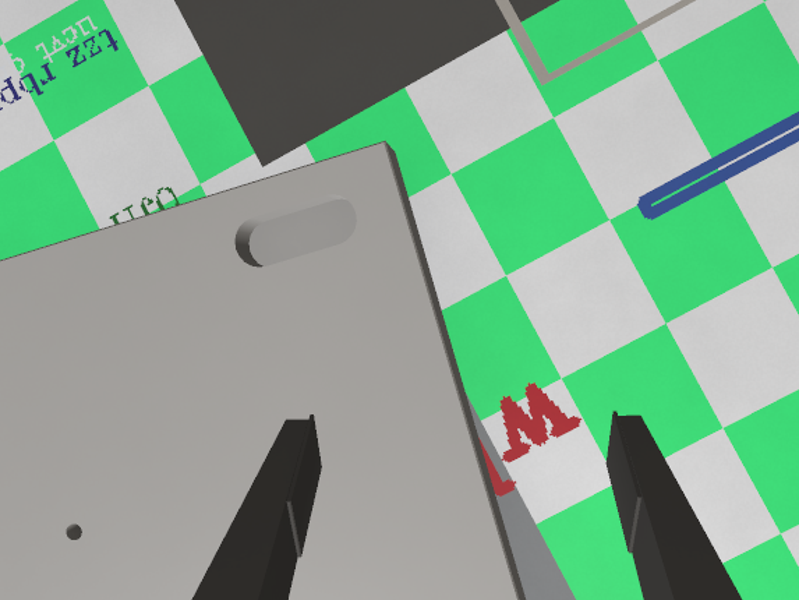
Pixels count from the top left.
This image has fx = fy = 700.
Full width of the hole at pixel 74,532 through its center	0.005 m
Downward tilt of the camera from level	81 degrees
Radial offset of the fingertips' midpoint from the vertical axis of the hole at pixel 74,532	0.121 m
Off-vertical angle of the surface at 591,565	90 degrees
